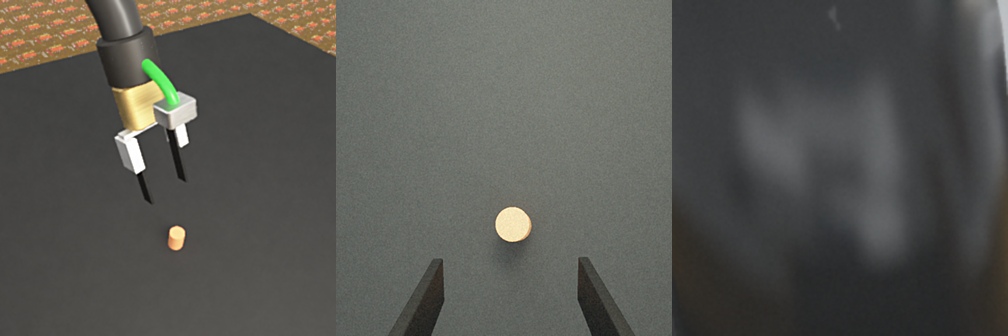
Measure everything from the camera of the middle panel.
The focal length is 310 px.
Give the horizontal offset in the image from the fingertips to the cylinder.
=> Right: 0.2 cm.
How far into the scene is the cylinder, counting from the camera?
=> 23.2 cm.
